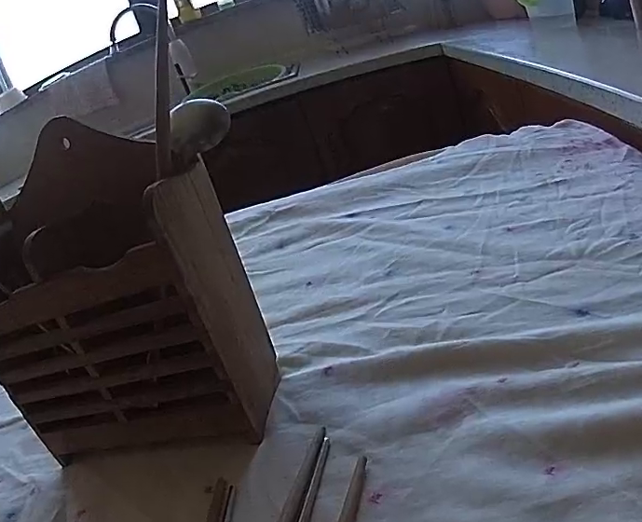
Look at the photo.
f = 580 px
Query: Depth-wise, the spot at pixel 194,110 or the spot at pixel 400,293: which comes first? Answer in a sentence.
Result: The closer one is the spot at pixel 194,110.
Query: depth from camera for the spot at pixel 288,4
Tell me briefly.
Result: Looks like 170.4 cm.
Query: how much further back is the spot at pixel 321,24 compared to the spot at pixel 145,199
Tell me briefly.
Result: by 134.4 cm
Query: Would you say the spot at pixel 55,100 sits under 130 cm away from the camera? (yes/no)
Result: no
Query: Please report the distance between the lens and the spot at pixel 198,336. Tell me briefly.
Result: Roughly 25.5 cm from the viewpoint.
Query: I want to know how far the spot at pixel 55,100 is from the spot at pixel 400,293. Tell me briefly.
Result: approx 181.2 cm
